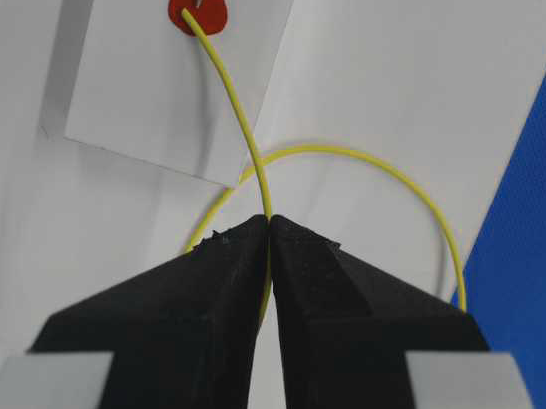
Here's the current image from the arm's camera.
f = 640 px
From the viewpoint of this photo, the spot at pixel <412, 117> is 21.2 cm away.
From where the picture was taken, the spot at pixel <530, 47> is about 20.8 cm away.
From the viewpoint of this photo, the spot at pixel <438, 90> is 21.0 cm away.
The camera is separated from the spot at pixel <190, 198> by 21.4 cm.
